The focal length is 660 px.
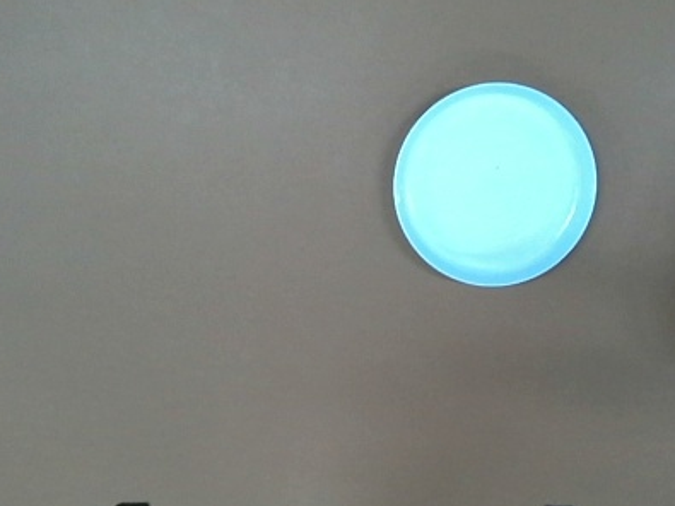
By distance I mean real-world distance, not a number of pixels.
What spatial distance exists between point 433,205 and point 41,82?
0.39m

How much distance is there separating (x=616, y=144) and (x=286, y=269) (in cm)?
33.4

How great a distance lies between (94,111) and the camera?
25.87 inches

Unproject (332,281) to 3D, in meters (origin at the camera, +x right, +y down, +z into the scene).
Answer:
(-0.004, 0.028, 0.654)

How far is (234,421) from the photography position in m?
0.69

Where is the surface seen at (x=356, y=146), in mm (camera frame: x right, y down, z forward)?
(19, -100, 632)

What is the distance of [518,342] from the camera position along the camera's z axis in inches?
25.19

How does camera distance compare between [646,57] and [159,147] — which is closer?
[646,57]

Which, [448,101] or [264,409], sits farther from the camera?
[264,409]

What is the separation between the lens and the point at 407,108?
622 mm

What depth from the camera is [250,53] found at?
632 mm

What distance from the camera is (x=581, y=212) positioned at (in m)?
0.60

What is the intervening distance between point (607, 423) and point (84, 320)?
21.28 inches

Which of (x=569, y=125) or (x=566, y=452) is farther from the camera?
(x=566, y=452)

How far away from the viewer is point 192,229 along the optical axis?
0.66m

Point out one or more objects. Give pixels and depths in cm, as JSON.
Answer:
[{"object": "blue plate", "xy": [496, 185], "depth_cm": 61.6}]

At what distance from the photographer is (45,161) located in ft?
2.20

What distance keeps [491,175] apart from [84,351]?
446 mm
